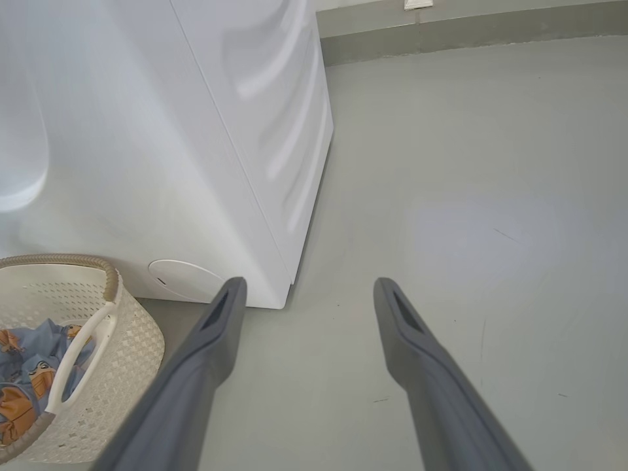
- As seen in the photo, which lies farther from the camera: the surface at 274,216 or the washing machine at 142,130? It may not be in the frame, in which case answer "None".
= surface at 274,216
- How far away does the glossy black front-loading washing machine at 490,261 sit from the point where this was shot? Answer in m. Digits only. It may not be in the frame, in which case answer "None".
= None
